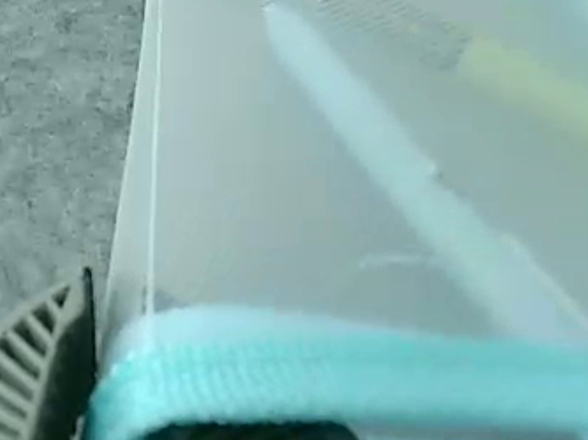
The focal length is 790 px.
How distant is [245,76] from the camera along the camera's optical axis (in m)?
0.21

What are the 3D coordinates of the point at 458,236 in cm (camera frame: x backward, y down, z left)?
(-19.8, 0.4, -3.9)

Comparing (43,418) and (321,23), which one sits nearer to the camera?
(43,418)

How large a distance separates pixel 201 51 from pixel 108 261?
6.3 centimetres

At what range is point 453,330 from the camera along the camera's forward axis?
0.19m

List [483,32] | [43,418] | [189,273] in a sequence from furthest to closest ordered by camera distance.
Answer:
[483,32]
[189,273]
[43,418]

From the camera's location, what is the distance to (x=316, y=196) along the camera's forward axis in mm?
198

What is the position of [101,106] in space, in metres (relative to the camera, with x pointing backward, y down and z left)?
(-0.202, -0.030, 0.050)

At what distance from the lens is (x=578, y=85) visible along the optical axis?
0.741ft

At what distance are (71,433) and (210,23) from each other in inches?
5.40

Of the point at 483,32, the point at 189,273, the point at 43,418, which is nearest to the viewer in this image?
the point at 43,418

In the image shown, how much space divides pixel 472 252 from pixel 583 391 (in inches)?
3.32

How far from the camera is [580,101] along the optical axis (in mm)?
223

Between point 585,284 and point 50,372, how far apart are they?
139 millimetres

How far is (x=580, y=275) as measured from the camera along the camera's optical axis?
0.20 metres

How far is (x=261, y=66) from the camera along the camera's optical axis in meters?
0.21

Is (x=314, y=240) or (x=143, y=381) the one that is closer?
(x=143, y=381)

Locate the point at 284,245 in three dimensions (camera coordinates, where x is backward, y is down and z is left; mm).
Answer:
(-190, 6, 2)

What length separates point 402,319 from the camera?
0.19 metres

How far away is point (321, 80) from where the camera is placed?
21.2 cm

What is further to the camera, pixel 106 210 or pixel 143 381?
pixel 106 210

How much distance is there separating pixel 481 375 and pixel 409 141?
107 millimetres

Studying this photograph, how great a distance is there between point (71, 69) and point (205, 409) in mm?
135
